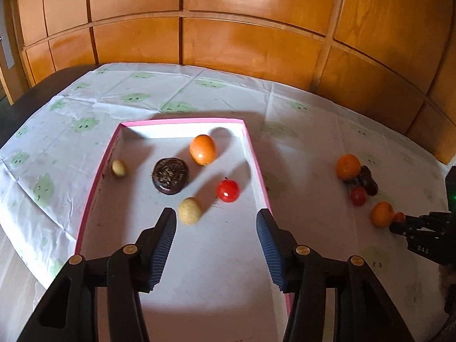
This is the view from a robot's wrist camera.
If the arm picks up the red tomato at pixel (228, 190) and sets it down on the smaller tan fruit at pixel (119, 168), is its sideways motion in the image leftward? yes
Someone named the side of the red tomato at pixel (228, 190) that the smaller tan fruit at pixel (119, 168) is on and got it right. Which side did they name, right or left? left
